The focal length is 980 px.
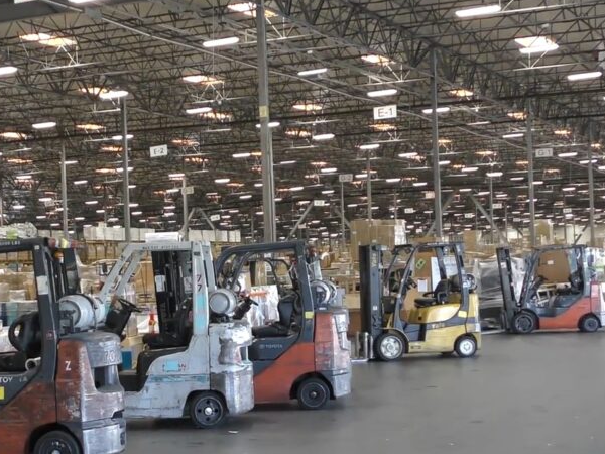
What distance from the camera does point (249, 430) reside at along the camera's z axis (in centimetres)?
958

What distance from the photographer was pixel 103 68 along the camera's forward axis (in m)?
26.4

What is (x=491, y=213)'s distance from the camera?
49408mm

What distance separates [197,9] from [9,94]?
11.1 metres

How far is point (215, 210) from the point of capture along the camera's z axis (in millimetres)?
60837

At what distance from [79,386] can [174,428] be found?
2698 millimetres

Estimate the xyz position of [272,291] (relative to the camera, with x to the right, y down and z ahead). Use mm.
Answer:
(-513, 1092, 16746)

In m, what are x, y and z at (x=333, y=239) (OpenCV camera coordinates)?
(2.00, 0.86, 66.63)

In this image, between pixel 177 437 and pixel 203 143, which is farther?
pixel 203 143

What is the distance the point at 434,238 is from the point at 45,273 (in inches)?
935

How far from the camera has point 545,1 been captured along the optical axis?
2298 cm

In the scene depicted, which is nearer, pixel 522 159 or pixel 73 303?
pixel 73 303

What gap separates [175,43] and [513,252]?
14889mm

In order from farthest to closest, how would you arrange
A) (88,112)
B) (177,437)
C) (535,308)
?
(88,112), (535,308), (177,437)

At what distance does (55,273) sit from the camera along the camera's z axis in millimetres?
7838

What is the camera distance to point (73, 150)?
124 feet

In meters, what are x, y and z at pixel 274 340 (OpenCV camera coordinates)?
(-0.32, 1.29, 11.13)

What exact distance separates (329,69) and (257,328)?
17297mm

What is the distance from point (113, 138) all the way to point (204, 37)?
26.5ft

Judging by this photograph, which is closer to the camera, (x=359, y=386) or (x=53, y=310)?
(x=53, y=310)

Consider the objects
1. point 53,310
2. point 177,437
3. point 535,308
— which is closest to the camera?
point 53,310

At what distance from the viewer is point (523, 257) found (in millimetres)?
26025

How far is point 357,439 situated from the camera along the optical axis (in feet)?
29.3
